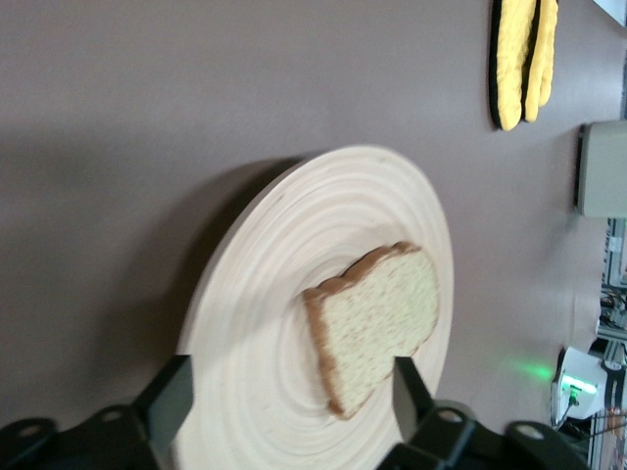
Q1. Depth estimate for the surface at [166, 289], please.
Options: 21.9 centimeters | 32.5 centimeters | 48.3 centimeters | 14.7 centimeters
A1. 21.9 centimeters

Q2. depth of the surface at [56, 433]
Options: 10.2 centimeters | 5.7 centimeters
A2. 10.2 centimeters

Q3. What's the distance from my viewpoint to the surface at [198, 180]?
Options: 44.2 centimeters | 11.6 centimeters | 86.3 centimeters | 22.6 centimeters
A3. 22.6 centimeters

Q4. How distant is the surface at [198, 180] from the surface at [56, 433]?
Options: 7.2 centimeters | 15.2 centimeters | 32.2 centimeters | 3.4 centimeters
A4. 15.2 centimeters

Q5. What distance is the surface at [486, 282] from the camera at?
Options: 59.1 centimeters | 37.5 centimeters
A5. 59.1 centimeters

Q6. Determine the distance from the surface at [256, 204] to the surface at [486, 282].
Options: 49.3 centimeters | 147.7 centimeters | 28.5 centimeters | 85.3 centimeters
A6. 49.3 centimeters

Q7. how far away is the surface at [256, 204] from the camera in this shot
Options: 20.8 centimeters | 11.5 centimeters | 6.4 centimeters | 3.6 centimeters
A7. 20.8 centimeters

